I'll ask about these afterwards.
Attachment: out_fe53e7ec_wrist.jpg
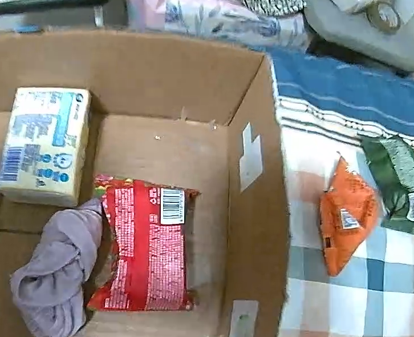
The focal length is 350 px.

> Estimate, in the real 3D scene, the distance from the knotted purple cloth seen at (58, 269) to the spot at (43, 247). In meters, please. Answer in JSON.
{"result_m": 0.023}
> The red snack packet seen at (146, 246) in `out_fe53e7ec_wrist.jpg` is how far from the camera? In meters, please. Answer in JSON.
{"result_m": 0.243}
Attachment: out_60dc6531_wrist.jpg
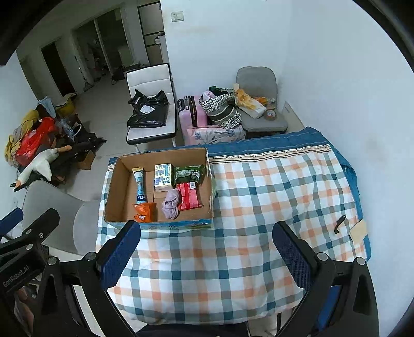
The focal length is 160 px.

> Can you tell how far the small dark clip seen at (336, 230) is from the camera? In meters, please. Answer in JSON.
{"result_m": 0.454}
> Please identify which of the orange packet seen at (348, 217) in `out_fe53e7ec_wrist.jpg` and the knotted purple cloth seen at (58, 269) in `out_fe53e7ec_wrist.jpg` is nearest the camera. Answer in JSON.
{"result": "knotted purple cloth"}
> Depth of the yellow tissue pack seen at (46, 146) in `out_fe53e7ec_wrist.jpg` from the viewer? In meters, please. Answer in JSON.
{"result_m": 0.245}
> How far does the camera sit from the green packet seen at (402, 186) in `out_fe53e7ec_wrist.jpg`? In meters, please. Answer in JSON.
{"result_m": 0.316}
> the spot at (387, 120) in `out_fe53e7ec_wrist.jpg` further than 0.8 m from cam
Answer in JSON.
{"result": false}
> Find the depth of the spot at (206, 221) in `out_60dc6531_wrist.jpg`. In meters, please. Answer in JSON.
{"result_m": 0.413}
